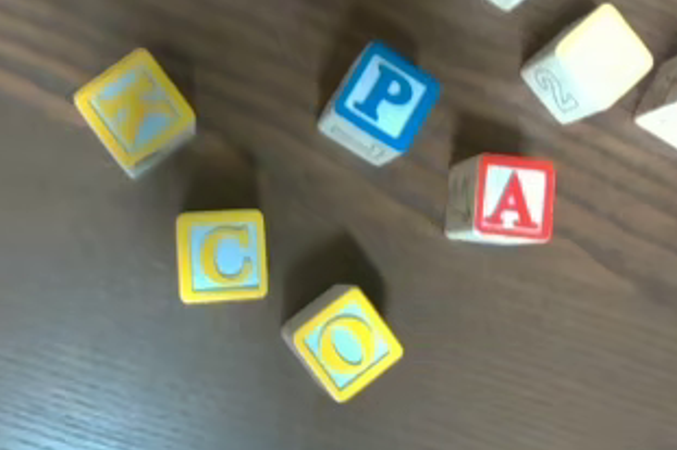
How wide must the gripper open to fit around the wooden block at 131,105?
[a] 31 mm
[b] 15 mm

[a]

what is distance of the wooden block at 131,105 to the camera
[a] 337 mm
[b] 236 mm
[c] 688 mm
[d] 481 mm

[b]

